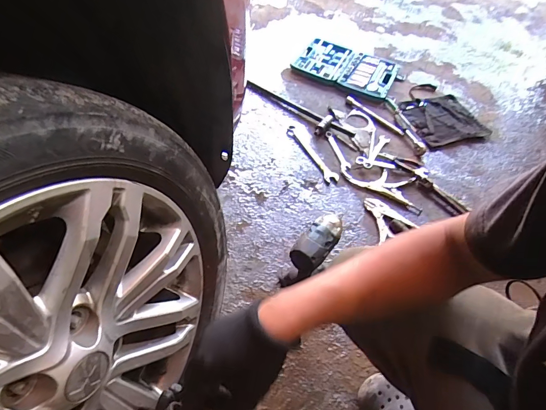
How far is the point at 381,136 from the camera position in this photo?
3.944 ft

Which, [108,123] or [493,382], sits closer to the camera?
[108,123]

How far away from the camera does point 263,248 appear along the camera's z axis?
35.77 inches

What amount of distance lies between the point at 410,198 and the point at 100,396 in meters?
0.920

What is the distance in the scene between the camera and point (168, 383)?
0.524 metres

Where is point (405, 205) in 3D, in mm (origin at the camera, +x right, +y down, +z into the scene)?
(387, 1, 1037)

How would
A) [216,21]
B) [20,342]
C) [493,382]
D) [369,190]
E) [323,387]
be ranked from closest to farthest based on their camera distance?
[20,342] → [216,21] → [493,382] → [323,387] → [369,190]

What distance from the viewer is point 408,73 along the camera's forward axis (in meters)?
1.438

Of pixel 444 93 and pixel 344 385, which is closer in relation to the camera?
pixel 344 385

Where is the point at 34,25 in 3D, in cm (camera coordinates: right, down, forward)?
(-25.8, -19.3, 39.1)

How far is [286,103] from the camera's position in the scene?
4.176 feet

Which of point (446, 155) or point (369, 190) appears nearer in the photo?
point (369, 190)

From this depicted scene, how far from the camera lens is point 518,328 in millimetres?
436

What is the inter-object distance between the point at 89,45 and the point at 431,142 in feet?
3.535

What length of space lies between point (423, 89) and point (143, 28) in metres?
1.270

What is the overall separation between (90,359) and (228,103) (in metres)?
0.334

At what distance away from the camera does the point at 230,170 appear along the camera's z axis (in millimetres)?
1054

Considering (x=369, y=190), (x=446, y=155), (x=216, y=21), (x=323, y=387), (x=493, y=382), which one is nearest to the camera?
(x=216, y=21)

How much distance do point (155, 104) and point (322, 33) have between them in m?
1.527

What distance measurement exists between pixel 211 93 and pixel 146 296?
268 mm

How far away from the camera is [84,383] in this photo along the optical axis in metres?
0.356

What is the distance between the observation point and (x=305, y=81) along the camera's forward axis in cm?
135.3

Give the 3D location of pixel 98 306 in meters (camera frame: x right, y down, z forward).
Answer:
(-0.189, 0.110, 0.377)
